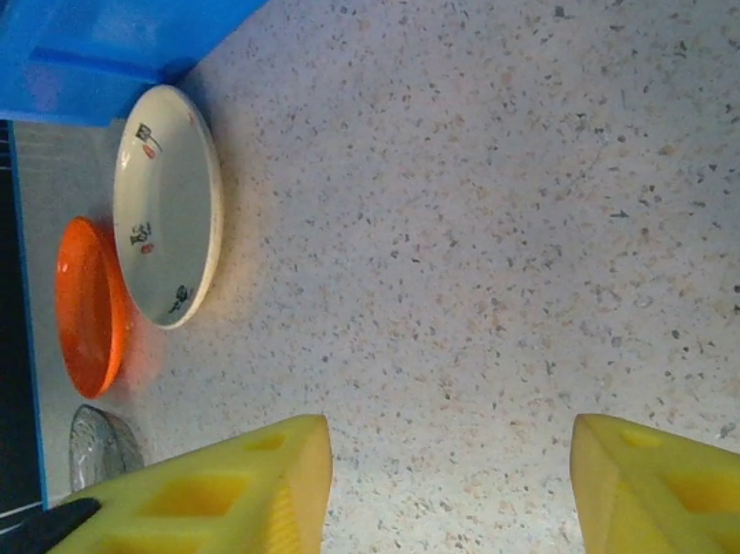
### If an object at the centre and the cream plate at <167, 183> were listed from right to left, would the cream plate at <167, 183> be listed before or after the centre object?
After.

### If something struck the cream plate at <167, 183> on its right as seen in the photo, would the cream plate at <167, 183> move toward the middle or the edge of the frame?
The edge.

